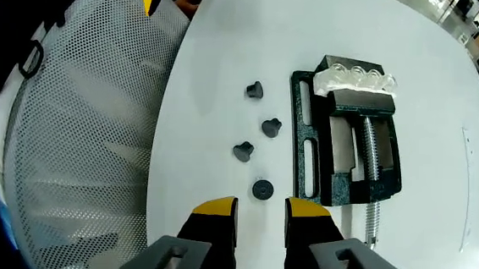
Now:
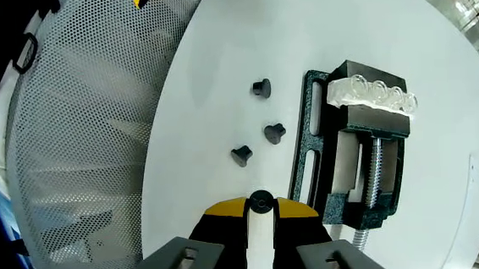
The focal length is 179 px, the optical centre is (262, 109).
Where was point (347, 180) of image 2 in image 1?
[347, 159]
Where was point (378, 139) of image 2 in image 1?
[367, 117]
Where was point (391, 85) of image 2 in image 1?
[368, 69]
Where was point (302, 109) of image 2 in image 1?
[293, 104]
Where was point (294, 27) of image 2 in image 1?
[277, 36]
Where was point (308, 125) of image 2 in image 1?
[301, 117]
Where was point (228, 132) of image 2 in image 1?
[229, 131]
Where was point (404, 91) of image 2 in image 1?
[382, 74]
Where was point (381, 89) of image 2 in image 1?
[360, 73]
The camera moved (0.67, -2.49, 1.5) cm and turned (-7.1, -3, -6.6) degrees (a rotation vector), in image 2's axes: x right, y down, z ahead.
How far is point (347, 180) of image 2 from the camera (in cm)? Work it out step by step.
Same point in image 1: (347, 159)
Lens distortion: too large to triangulate
Depth by eye ≈ 13.4 cm
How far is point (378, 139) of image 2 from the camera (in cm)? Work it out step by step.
Same point in image 1: (367, 117)
Lens distortion: too large to triangulate
Depth by eye ≈ 13.2 cm
